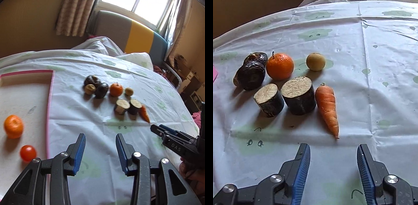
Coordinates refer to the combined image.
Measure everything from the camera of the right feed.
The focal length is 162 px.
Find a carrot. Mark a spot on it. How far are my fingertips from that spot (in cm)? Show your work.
Where the fingertips would meet: at (334, 150), depth ≈ 12.9 cm
Carrot: at (327, 106), depth ≈ 15.8 cm
Ahead = object depth − fingertip depth = 15.8 − 12.9 = 2.9 cm
Right of the fingertips ≈ -0.6 cm
Down from the fingertips ≈ -3.6 cm
Distance = √(ahead² + right² + down²) = √(2.9² + (-0.6)² + (-3.6)²) = 4.7 cm
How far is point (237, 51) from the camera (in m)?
0.309
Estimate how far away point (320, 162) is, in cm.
13.6
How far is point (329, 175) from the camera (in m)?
0.127
